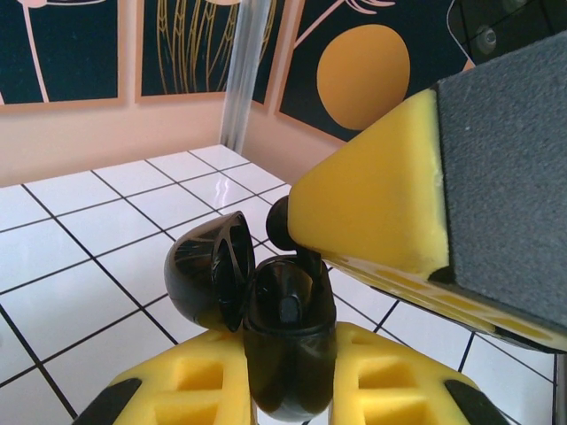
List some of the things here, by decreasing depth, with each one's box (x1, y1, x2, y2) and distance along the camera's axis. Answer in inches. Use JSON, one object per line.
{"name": "framed botanical picture", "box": [136, 0, 284, 104], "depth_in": 24.8}
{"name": "framed botanical picture", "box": [278, 0, 471, 141], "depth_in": 24.6}
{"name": "framed botanical picture", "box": [0, 0, 120, 111], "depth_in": 18.5}

